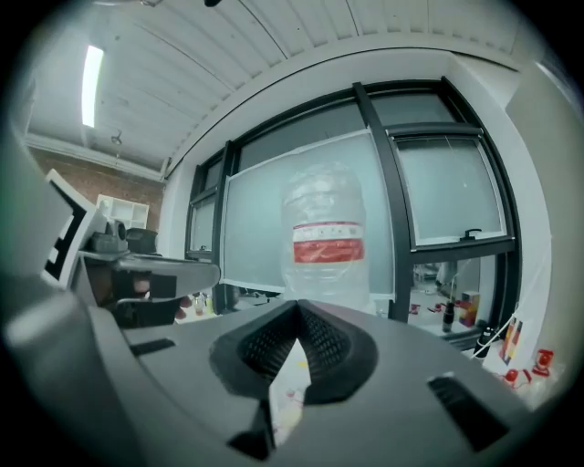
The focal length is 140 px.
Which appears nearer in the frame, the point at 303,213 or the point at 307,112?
the point at 303,213

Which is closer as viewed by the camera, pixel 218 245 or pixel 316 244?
pixel 316 244

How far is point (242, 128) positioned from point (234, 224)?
47.70 inches

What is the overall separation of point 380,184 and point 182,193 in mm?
2622

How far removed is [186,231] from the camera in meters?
1.857

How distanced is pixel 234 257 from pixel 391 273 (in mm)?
1360

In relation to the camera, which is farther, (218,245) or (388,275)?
(218,245)

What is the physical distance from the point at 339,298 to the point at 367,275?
9.8 centimetres

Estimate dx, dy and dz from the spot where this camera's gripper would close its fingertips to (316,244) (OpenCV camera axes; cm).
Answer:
(5.5, -2.5, 21.4)

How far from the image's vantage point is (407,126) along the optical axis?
0.628 meters

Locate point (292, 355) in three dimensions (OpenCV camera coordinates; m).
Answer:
(-0.008, 0.309, 0.281)

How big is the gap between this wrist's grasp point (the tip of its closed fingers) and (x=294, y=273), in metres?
0.254

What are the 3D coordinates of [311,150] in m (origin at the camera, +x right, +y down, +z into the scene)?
(0.135, -0.691, 1.059)

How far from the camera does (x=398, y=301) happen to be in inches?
23.89

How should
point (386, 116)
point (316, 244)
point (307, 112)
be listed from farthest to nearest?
point (307, 112)
point (386, 116)
point (316, 244)

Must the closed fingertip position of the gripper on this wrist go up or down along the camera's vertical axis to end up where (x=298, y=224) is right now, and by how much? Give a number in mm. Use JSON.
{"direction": "up", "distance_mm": 74}

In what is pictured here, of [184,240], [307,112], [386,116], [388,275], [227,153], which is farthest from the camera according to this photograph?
[184,240]

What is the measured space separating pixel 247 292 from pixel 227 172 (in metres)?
1.442

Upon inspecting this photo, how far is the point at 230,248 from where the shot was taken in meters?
1.392

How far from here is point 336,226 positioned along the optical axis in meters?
0.318

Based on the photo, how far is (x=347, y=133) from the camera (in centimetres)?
91.8

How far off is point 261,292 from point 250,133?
1849 mm

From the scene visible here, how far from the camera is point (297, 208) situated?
35.7cm

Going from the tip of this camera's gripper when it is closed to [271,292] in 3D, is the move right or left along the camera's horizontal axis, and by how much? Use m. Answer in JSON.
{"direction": "left", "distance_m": 0.213}

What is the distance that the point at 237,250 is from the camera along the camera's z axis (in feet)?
4.381

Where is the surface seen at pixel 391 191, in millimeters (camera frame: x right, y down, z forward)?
(553, -244, 692)

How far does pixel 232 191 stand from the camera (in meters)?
1.489
